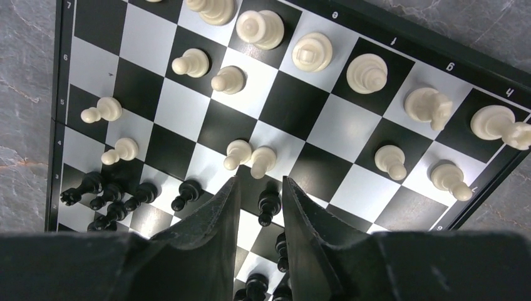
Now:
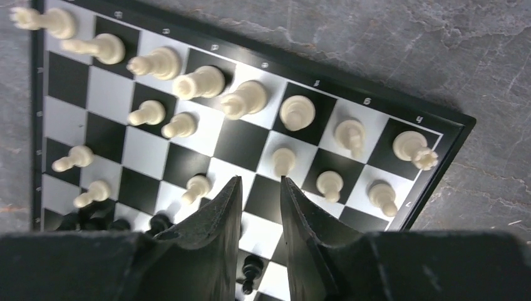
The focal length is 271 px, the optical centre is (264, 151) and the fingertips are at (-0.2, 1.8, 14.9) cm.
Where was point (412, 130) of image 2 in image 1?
[498, 104]
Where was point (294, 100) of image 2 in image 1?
[366, 59]
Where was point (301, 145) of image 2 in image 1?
[362, 113]
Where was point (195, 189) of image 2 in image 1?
[237, 153]
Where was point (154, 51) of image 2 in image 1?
out of view
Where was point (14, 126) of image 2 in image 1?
[34, 72]
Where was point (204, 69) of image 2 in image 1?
[264, 13]
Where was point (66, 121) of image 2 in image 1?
[95, 68]
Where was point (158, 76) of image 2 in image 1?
[209, 19]
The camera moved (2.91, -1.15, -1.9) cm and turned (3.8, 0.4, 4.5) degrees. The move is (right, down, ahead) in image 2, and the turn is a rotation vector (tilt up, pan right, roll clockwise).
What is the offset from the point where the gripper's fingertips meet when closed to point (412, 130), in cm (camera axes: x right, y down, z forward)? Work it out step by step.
Same point in image 1: (498, 104)
Lens distortion: small
Without the rotation = (498, 104) rotated by (-3.8, -0.4, -4.5) degrees = (488, 105)
Parallax in x = 488 - 412 = 76 px
Pixels from centre = 488 - 264 = 224 px
Depth = (focal length × move right - pixels from centre × move ahead) / parallax = (271 × 2.91 - 224 × (-1.9)) / 76 = (788.61 - (-425.6)) / 76 = 1214.21 / 76 = 16.0 cm
Right of the camera = (x - centre x) × depth / focal length = (412 - 264) × 16.0 / 271 = 8.7 cm
Down from the camera = (y - centre y) × depth / focal length = (130 - 151) × 16.0 / 271 = -1.2 cm
From the fingertips = (right, down, depth) - fingertips = (8.7, -1.2, 16.0) - (-0.2, 1.8, 14.9) = (8.9, -3.0, 1.1) cm
Between the fingers? no
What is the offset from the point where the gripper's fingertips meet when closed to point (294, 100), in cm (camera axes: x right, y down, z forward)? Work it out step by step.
Same point in image 1: (366, 59)
Lens distortion: small
Without the rotation = (366, 59) rotated by (-3.8, -0.4, -4.5) degrees = (355, 71)
Parallax in x = 355 - 294 = 61 px
Pixels from centre = 355 - 264 = 91 px
Depth = (focal length × move right - pixels from centre × move ahead) / parallax = (271 × 2.91 - 91 × (-1.9)) / 61 = (788.61 - (-172.9)) / 61 = 961.51 / 61 = 15.8 cm
Right of the camera = (x - centre x) × depth / focal length = (294 - 264) × 15.8 / 271 = 1.7 cm
Down from the camera = (y - centre y) × depth / focal length = (100 - 151) × 15.8 / 271 = -3.0 cm
From the fingertips = (right, down, depth) - fingertips = (1.7, -3.0, 15.8) - (-0.2, 1.8, 14.9) = (1.9, -4.8, 0.9) cm
Between the fingers? no
